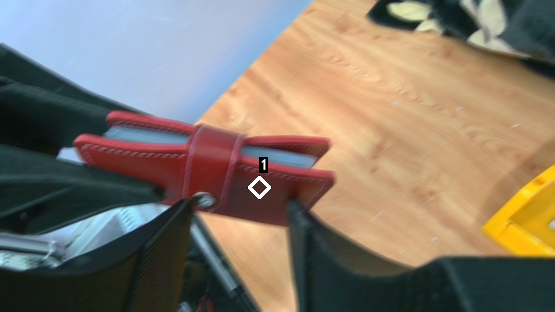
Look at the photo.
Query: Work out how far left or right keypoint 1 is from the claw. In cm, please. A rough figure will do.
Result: right 1 cm
